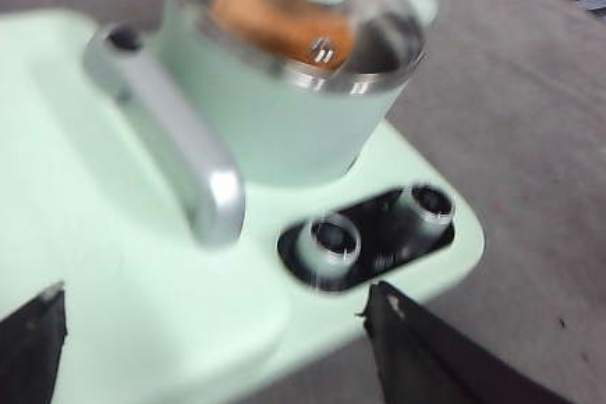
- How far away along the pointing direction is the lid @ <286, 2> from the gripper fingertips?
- About 271 mm.
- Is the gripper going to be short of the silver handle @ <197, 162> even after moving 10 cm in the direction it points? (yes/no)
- yes
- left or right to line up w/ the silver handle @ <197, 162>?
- Should be left.
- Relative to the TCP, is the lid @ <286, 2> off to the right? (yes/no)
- yes
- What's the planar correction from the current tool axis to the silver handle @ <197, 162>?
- You'd move 10 mm left and 34 mm down.
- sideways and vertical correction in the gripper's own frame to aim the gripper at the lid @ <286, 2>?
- The gripper should go 39 mm right and 24 mm up.
